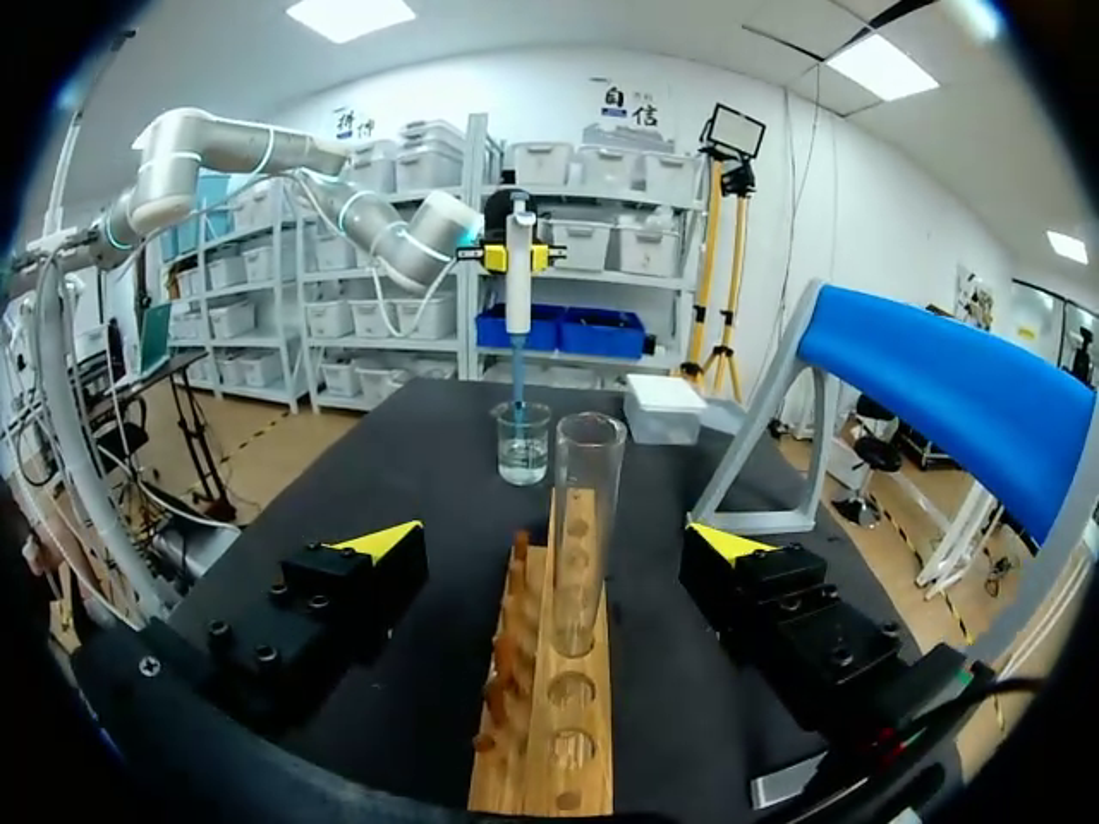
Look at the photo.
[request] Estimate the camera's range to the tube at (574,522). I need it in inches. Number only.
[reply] 4.4
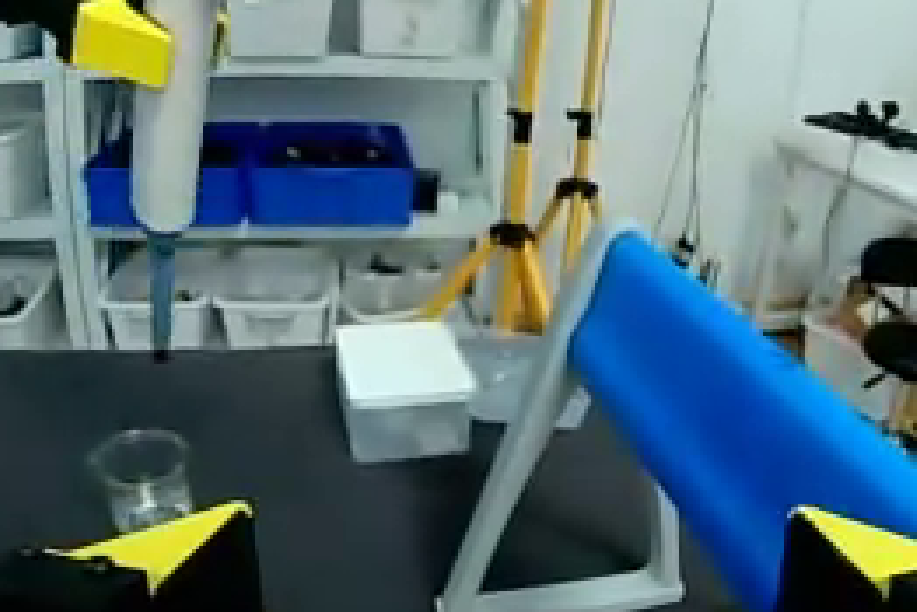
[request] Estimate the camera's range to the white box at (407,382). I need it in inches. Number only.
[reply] 23.2
